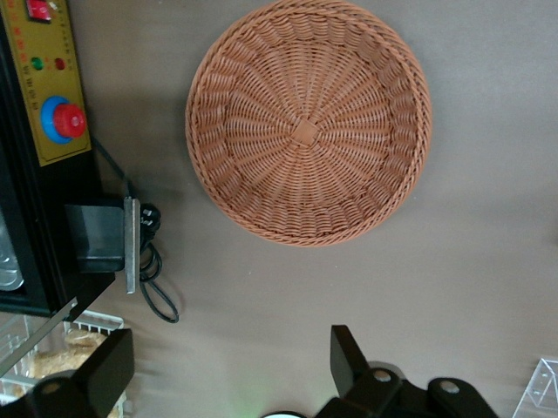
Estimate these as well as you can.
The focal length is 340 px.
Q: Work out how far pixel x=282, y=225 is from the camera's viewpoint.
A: 0.474 meters
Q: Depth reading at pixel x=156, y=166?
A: 0.505 meters
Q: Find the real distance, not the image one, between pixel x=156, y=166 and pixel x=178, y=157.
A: 0.039 meters
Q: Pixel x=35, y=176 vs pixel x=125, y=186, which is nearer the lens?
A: pixel x=35, y=176
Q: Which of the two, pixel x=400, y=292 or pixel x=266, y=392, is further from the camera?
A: pixel x=266, y=392
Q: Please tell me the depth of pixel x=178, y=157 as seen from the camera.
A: 0.495 meters
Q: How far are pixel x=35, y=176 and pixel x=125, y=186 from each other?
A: 0.135 meters
